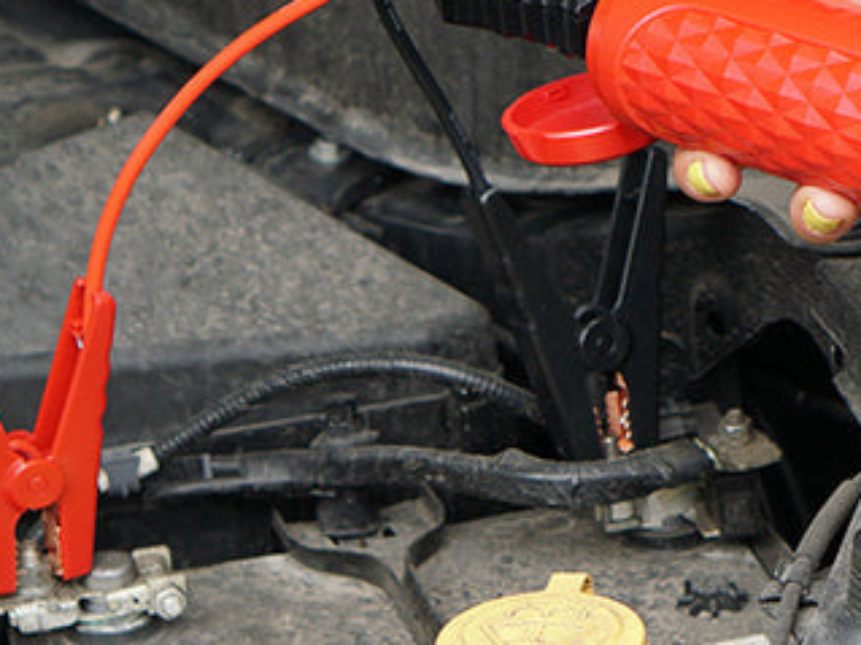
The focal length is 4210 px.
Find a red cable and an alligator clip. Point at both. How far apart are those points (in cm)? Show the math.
Red cable: at (217, 74), depth ≈ 138.3 cm
Alligator clip: at (28, 454), depth ≈ 129.1 cm
Difference across the image ≈ 12.8 cm
Depth difference = 138.3 - 129.1 = 9.2 cm
Distance = sqrt(difference across the image^2 + depth difference^2) = sqrt(12.8^2 + 9.2^2) = 15.8 cm
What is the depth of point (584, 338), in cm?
136.9
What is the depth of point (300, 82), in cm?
159.9
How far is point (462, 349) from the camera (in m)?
1.426
